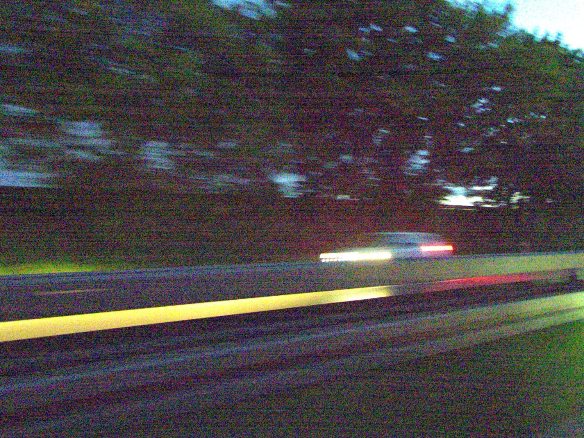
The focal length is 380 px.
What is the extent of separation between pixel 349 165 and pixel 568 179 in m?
21.4

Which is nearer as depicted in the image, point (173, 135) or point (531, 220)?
point (173, 135)

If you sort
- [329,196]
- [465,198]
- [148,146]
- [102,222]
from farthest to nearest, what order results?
[465,198]
[329,196]
[148,146]
[102,222]

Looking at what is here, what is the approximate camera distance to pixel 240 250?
56.4 feet

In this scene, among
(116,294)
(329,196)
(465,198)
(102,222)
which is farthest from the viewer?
(465,198)

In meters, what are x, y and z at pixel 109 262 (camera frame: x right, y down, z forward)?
(-6.75, 1.55, 13.96)

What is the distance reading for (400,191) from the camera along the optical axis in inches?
946

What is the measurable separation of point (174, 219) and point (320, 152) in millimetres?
8955

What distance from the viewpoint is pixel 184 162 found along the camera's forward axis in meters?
16.4

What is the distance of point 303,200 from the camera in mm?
19914

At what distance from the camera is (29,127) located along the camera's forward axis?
44.1 feet

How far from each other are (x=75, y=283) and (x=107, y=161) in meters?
4.56

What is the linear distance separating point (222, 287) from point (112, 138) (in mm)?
8683

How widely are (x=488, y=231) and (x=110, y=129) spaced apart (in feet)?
89.4

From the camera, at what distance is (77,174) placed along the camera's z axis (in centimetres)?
1448

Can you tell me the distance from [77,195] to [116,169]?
175cm

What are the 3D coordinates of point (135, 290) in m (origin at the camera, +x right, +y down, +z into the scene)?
(-3.99, 1.75, 9.62)

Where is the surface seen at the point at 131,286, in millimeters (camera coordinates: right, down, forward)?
(-4561, 1826, 10696)

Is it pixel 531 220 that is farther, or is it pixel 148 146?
pixel 531 220

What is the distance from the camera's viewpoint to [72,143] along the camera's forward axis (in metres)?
14.6

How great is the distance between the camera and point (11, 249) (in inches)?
509

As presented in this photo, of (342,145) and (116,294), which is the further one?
(342,145)

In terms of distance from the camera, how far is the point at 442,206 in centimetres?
2518
